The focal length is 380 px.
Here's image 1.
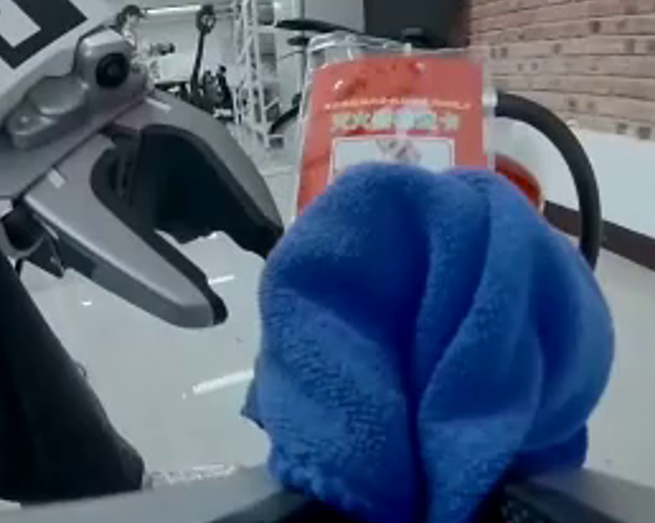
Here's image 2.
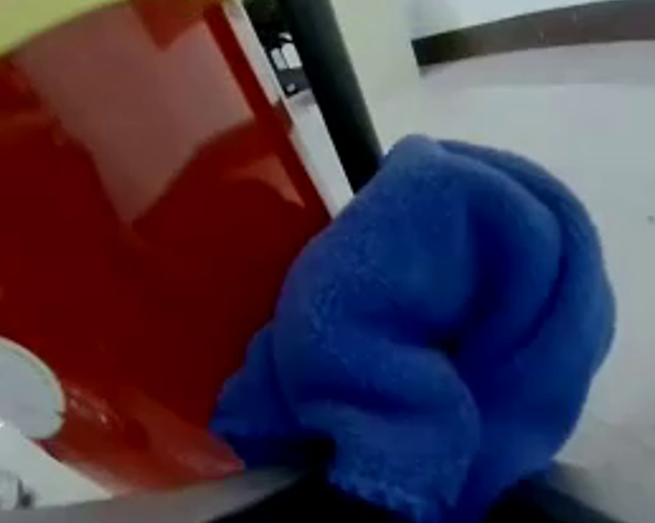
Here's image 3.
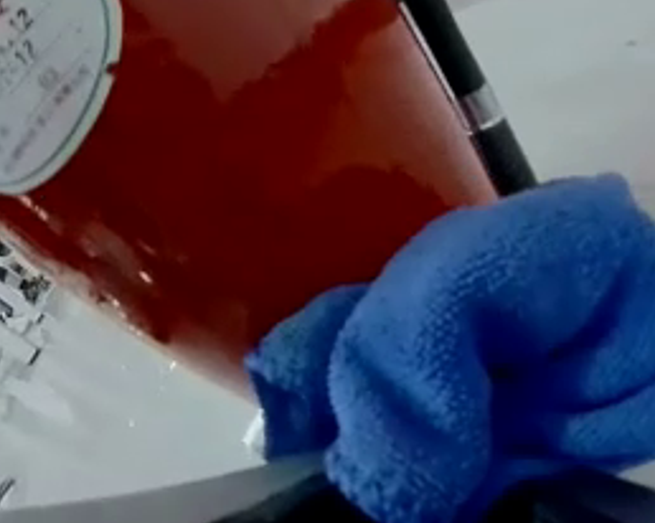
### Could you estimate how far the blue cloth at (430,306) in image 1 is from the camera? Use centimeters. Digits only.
8

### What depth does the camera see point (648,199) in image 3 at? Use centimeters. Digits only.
13

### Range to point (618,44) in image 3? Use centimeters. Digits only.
21

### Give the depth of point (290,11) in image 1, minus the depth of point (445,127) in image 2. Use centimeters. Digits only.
138

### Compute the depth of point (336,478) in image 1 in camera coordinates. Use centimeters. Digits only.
8

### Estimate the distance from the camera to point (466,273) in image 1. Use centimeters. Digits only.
8

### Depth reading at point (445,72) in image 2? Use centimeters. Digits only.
94

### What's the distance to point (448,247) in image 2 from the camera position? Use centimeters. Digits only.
8

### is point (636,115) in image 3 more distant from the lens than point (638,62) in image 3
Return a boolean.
False

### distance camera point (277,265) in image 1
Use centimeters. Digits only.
9

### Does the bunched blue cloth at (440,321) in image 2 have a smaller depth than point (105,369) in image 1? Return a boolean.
True

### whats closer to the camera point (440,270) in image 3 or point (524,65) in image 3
point (440,270) in image 3

